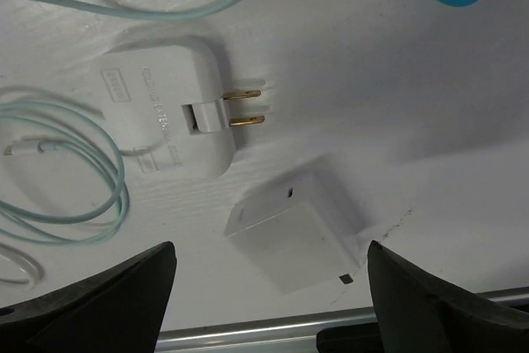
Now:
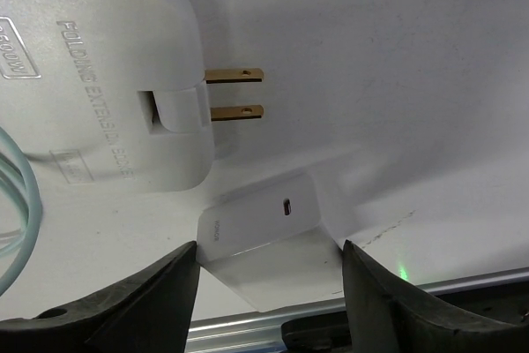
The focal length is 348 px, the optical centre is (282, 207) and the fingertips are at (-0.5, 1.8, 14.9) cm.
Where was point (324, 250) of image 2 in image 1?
[319, 226]
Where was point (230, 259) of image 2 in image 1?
[245, 232]
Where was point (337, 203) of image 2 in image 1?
[339, 198]
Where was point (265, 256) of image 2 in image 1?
[273, 230]
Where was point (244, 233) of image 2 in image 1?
[258, 213]
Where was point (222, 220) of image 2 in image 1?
[246, 208]
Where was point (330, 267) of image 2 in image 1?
[328, 246]
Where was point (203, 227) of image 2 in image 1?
[232, 214]
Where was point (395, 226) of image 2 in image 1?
[398, 224]
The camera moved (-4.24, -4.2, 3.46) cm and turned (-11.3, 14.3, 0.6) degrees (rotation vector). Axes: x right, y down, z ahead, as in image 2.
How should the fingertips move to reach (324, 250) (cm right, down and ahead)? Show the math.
Same point in image 1: (319, 226)
Lens distortion: small
With the camera's turn undone = (319, 226) rotated by (11.3, -14.3, -0.6) degrees = (231, 157)
Shift in x = 231 − 324 = -93 px
Pixels from centre = 231 − 282 = -51 px
Depth = (focal length × move right − pixels from centre × move ahead) ÷ shift = (348 × (-4.24) − (-51) × 3.46) ÷ (-93) = (-1475.52 − (-176.46)) ÷ (-93) = -1299.06 ÷ (-93) = 14.0 cm
Right of the camera = (x − centre x) × depth ÷ focal length = (324 − 282) × 14.0 ÷ 348 = 1.7 cm
Down from the camera = (y − centre y) × depth ÷ focal length = (250 − 207) × 14.0 ÷ 348 = 1.7 cm
From the fingertips = (right, down, depth) − fingertips = (1.7, 1.7, 14.0) − (-0.5, 1.8, 14.9) = (2.2, -0.1, -0.9) cm
Is that point where the fingertips would close? maybe
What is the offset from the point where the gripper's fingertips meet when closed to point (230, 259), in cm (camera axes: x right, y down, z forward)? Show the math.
Same point in image 1: (245, 232)
Lens distortion: small
With the camera's turn undone = (245, 232) rotated by (11.3, -14.3, -0.6) degrees = (152, 163)
Shift in y = 163 − 259 = -96 px
Pixels from centre = 163 − 207 = -44 px
Depth = (focal length × move down − pixels from centre × move ahead) ÷ shift = (348 × (-4.2) − (-44) × 3.46) ÷ (-96) = (-1461.6 − (-152.24)) ÷ (-96) = -1309.36 ÷ (-96) = 13.6 cm
Right of the camera = (x − centre x) × depth ÷ focal length = (230 − 282) × 13.6 ÷ 348 = -2.0 cm
Down from the camera = (y − centre y) × depth ÷ focal length = (259 − 207) × 13.6 ÷ 348 = 2.0 cm
From the fingertips = (right, down, depth) − fingertips = (-2.0, 2.0, 13.6) − (-0.5, 1.8, 14.9) = (-1.5, 0.2, -1.3) cm
Is that point where the fingertips would close? yes
